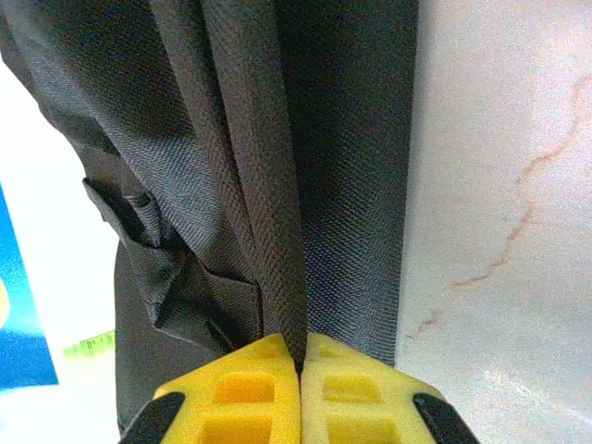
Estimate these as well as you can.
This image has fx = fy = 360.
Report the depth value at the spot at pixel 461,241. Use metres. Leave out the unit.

0.099

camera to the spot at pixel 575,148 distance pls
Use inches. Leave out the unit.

2.9

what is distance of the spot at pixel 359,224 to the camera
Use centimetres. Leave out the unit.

10.3

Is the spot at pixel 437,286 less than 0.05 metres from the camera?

Nope.

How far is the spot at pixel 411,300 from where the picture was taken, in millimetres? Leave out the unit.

118

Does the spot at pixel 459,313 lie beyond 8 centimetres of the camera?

Yep.

